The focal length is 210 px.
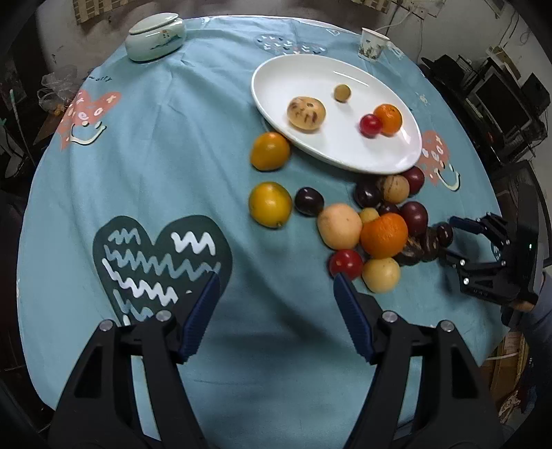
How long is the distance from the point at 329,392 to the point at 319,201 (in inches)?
7.33

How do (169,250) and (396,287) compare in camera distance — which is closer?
(169,250)

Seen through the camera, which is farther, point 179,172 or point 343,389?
point 179,172

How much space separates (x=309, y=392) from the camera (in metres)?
0.144

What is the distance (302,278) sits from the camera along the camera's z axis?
18.4 centimetres

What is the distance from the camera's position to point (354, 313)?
84 mm

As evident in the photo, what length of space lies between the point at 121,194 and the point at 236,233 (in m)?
0.136

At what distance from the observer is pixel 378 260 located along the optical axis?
17.4 cm

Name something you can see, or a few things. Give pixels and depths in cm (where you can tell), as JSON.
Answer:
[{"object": "lidded ceramic jar", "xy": [155, 36]}, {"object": "patterned cup", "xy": [372, 44]}, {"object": "blue printed tablecloth", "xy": [155, 173], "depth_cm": 19.8}, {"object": "white oval plate", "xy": [362, 152], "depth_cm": 24.3}]

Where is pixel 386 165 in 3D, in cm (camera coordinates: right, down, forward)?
(13.8, -6.7, 23.5)

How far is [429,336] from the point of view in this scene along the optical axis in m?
0.063

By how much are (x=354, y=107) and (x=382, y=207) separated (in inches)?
6.89

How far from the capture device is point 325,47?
1.201 ft

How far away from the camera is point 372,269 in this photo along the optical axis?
176mm

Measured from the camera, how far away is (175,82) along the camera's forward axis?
256 millimetres

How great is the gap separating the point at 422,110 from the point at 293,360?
0.494 m

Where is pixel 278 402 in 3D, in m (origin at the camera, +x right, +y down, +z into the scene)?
(0.002, 0.163, 0.137)

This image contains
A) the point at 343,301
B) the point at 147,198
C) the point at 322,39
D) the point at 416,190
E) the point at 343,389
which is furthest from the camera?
the point at 322,39
